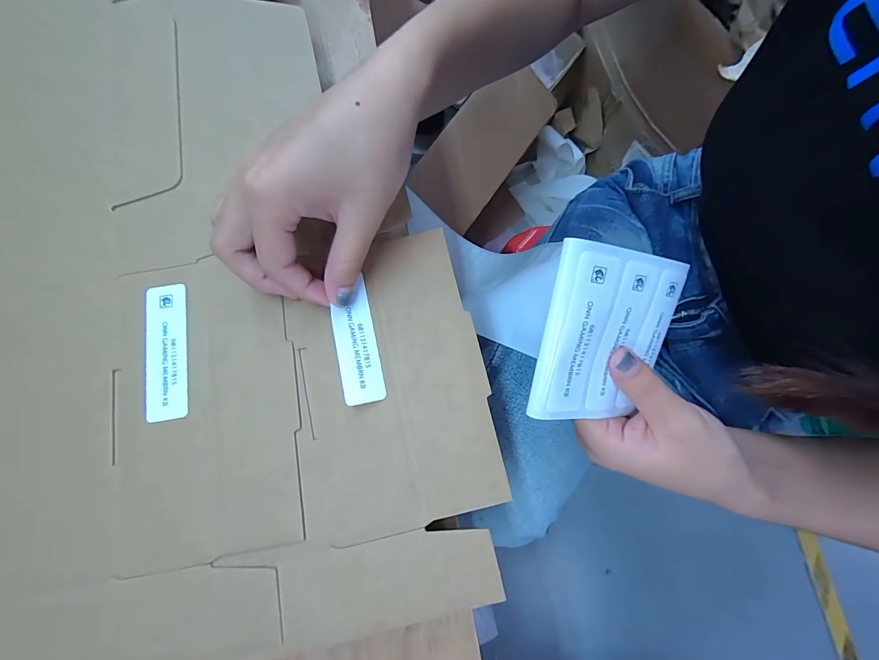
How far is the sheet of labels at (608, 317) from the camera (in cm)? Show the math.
Edges: (627, 249), (590, 419)
Real size: about 8.6 cm
Apparent size = sqrt((627 - 590)^2 + (419 - 249)^2) = 174 px
Focal length: about 370 px
Depth = focal length * real size / apparent size = 370 * 8.6 / 174 = 18.3 cm
